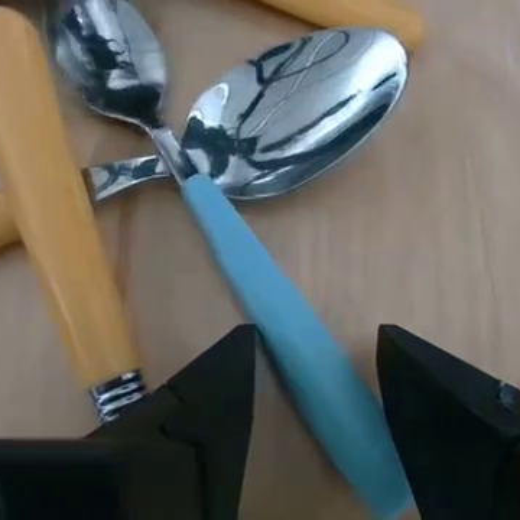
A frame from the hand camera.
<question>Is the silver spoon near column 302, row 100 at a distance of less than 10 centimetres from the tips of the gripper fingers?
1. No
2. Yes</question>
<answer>2.</answer>
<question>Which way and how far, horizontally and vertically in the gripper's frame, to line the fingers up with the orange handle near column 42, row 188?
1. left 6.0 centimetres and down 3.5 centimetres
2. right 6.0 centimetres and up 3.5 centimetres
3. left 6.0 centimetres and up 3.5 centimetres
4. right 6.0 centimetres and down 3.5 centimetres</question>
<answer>3.</answer>
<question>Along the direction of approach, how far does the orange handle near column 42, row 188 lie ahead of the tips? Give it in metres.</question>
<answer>0.006 metres</answer>
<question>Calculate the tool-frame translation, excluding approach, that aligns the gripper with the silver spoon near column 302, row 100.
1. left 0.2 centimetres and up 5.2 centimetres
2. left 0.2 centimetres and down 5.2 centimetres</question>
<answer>1.</answer>
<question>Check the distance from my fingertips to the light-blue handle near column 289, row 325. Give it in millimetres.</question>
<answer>9 millimetres</answer>
